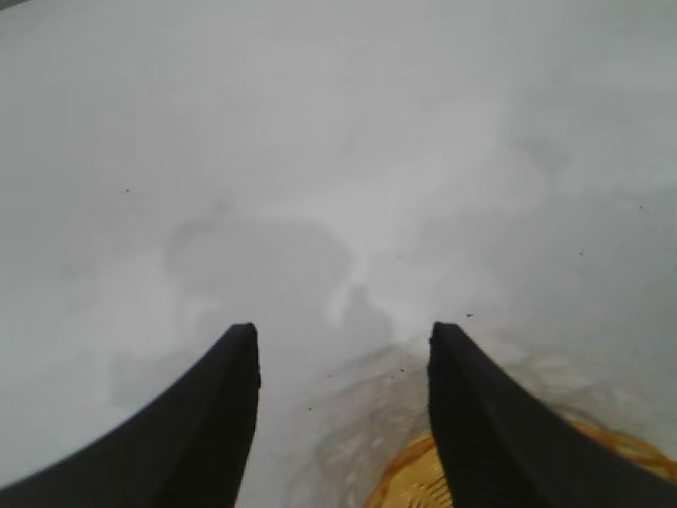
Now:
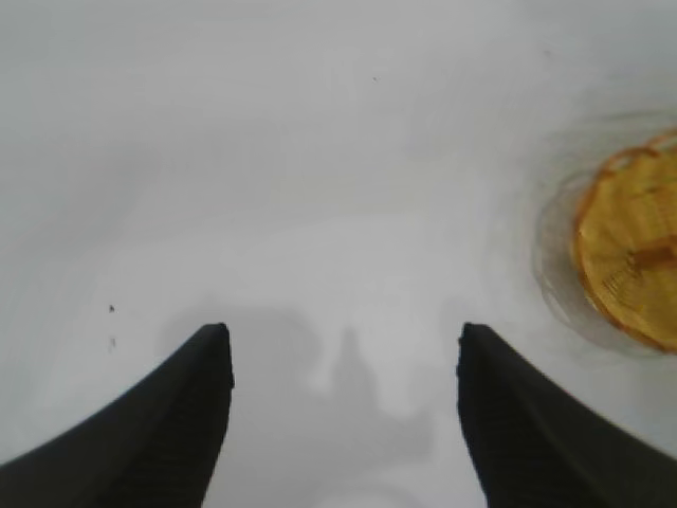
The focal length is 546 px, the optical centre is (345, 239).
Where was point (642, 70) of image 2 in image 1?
[578, 319]
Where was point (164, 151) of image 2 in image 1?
out of view
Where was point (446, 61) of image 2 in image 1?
[332, 369]
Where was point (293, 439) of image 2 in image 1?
out of view
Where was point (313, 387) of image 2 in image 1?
out of view
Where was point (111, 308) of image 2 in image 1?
out of view
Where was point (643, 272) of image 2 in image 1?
out of view
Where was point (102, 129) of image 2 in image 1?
out of view
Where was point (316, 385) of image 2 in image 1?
out of view
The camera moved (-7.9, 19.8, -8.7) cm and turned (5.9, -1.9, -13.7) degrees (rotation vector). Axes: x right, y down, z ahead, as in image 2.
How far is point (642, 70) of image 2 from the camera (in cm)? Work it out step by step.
In image 1: (578, 319)
Lens distortion: small
With the camera's turn undone = (578, 319) rotated by (-5.9, 1.9, 13.7) degrees = (572, 436)
Parallax in y = 436 - 70 = 366 px
Pixels from centre = 436 - 239 = 197 px
Depth = (focal length * move down - pixels from centre * move ahead) / parallax = (546 * 19.8 - 197 * (-8.7)) / 366 = (10810.8 - (-1713.9)) / 366 = 12524.7 / 366 = 34.2 cm
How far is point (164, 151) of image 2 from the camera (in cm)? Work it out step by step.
In image 1: out of view, so can't triangulate
Depth by eye ~ 32.8 cm
